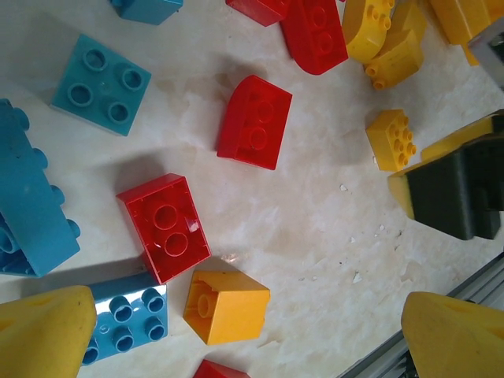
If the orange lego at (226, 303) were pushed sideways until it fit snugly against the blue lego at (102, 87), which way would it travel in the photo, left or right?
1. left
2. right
1. left
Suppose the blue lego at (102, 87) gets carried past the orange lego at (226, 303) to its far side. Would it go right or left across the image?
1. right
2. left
1. right
